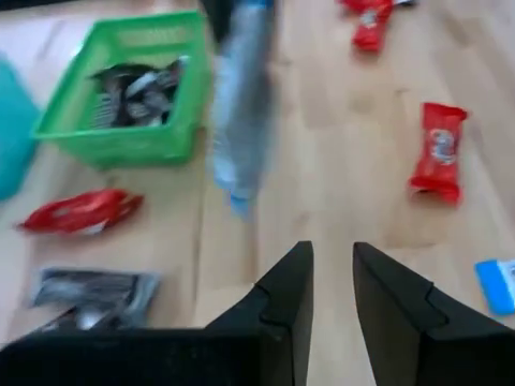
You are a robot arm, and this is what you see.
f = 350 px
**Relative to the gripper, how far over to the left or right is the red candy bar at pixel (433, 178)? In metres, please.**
0.085 m to the right, roughly.

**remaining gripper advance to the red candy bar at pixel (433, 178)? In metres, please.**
That'd be 0.145 m.

